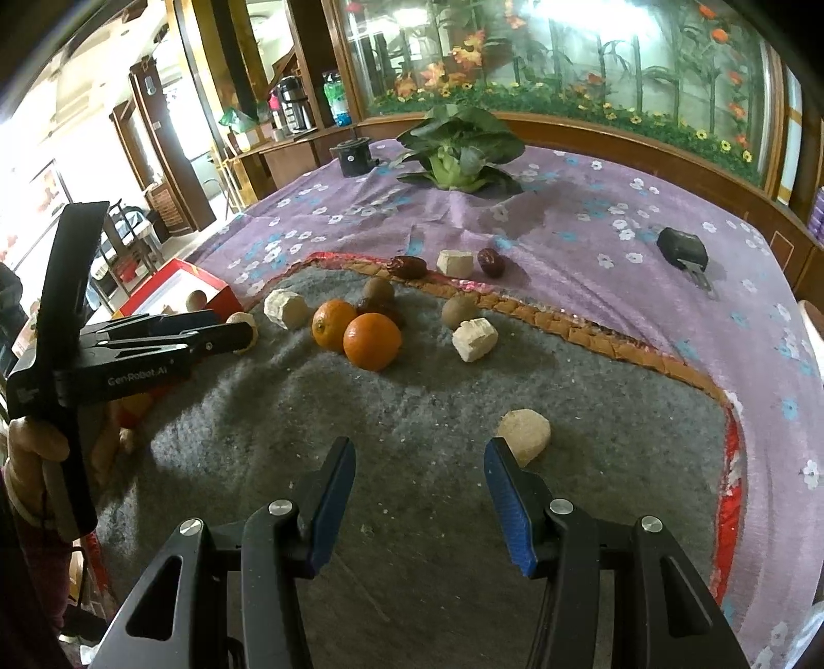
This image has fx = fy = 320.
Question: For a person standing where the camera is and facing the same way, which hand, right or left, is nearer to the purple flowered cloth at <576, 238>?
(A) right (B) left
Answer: A

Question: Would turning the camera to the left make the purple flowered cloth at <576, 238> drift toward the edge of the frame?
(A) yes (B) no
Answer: A

